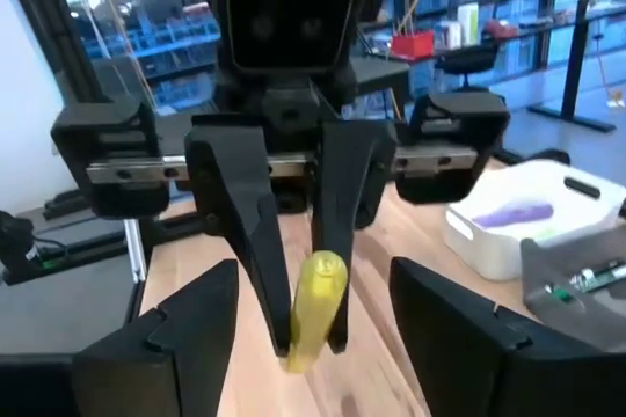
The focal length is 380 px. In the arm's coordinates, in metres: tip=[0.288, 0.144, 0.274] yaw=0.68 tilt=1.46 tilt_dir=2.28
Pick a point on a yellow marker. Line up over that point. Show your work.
Yellow marker: at (324, 278)
Spot straight below the gripper: (332, 321)
Offset right in the image ≈ 0.002 m
Offset up in the image ≈ -0.020 m, ignoring height (the point only appears above the landing spot because of the viewpoint)
Image right, in the arm's axes = (cos(yaw), sin(yaw)) = (cos(0.68), sin(0.68)) = (0.778, 0.629)
Image up, in the arm's axes = (-sin(yaw), cos(yaw)) = (-0.629, 0.778)
Move = offset right × image right + offset up × image up = 0.002 × (0.778, 0.629) + (-0.020) × (-0.629, 0.778) = (0.014, -0.014) m
Goal = tip + move = (0.288, 0.144) + (0.014, -0.014) = (0.302, 0.130) m
Distance to move = √(0.014² + (-0.014)²) = 0.01980 m
Lined up to begin with (within 0.02 m)? 0.01980 < 0.02, so yes
